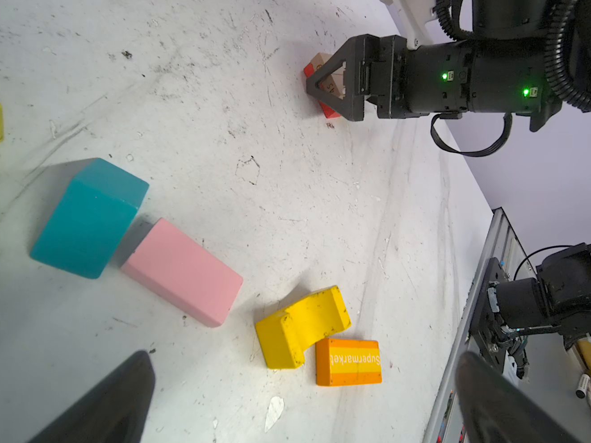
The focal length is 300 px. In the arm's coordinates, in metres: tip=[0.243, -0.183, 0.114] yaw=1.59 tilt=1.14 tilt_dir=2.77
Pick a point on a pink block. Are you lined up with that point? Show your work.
Pink block: at (184, 272)
Where the gripper would land if lowered straight down: (183, 380)
Offset right in the image: about -0.016 m
Offset up in the image: about 0.048 m
Image right, in the arm's axes = (cos(yaw), sin(yaw)) = (cos(1.59), sin(1.59)) = (-0.019, 1.000)
Image up, in the arm's axes = (-sin(yaw), cos(yaw)) = (-1.000, -0.019)
Move = offset right * image right + offset up * image up = -0.016 * (-0.019, 1.000) + 0.048 * (-1.000, -0.019) = (-0.048, -0.017) m
Target = tip + move = (0.243, -0.183) + (-0.048, -0.017) = (0.195, -0.200) m
Length of the move = sqrt((-0.048)^2 + (-0.017)^2) = 0.051 m
Lined up (within 0.02 m)? 0.051 >= 0.02, so no
